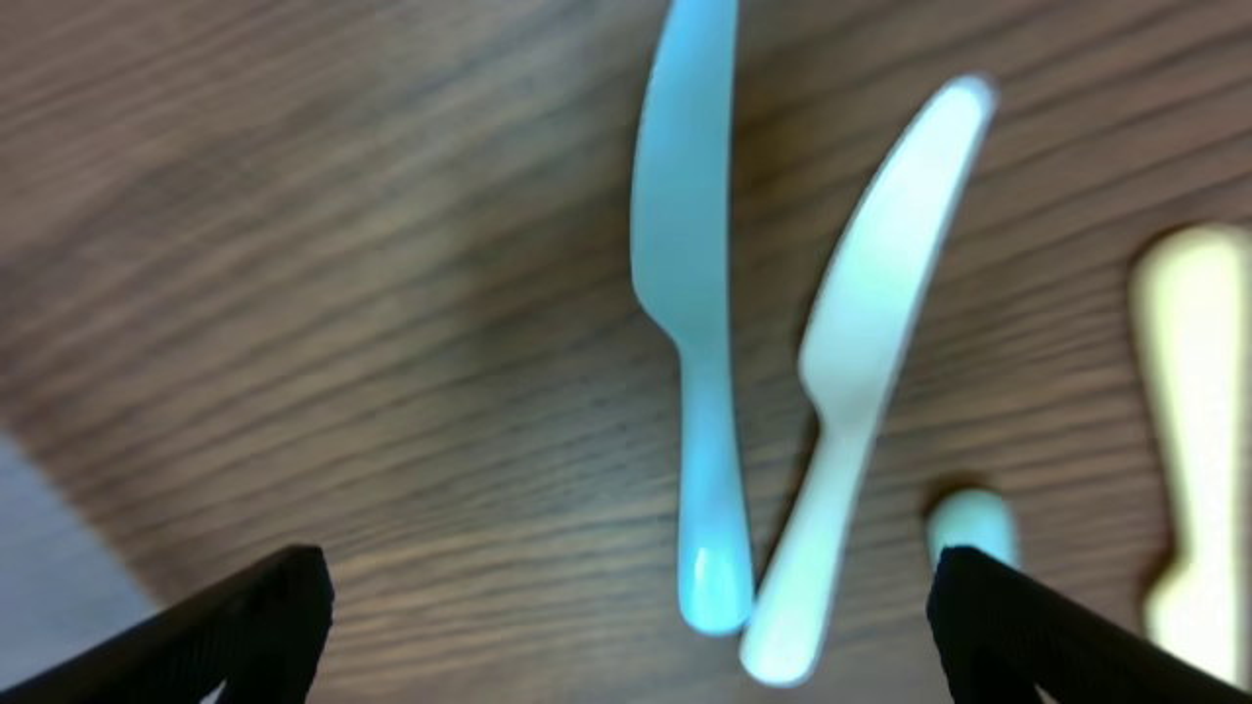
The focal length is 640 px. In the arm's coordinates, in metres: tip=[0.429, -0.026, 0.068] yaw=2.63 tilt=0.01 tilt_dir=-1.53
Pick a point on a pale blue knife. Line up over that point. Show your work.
Pale blue knife: at (679, 192)
Where the gripper would land: (623, 365)
Offset right in the image: about 0.012 m
Offset up in the image: about 0.044 m
Image right, in the arm's axes = (cos(yaw), sin(yaw)) = (cos(2.63), sin(2.63)) = (-0.872, 0.490)
Image up, in the arm's axes = (-sin(yaw), cos(yaw)) = (-0.490, -0.872)
Move = offset right * image right + offset up * image up = 0.012 * (-0.872, 0.490) + 0.044 * (-0.490, -0.872) = (-0.032, -0.032) m
New position = tip + move = (0.429, -0.026) + (-0.032, -0.032) = (0.397, -0.058) m
Length of the move = sqrt((-0.032)^2 + (-0.032)^2) = 0.045 m
Lined up before moving (within 0.02 m)? 0.045 >= 0.02, so no
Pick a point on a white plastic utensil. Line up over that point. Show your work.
White plastic utensil: at (871, 294)
Where the gripper would land: (623, 365)
Offset right in the image: about 0.059 m
Offset up in the image: about 0.021 m
Image right, in the arm's axes = (cos(yaw), sin(yaw)) = (cos(2.63), sin(2.63)) = (-0.872, 0.490)
Image up, in the arm's axes = (-sin(yaw), cos(yaw)) = (-0.490, -0.872)
Move = offset right * image right + offset up * image up = 0.059 * (-0.872, 0.490) + 0.021 * (-0.490, -0.872) = (-0.062, 0.011) m
New position = tip + move = (0.429, -0.026) + (-0.062, 0.011) = (0.367, -0.015) m
Length of the move = sqrt((-0.062)^2 + 0.011^2) = 0.063 m
Lined up before moving (within 0.02 m)? 0.063 >= 0.02, so no
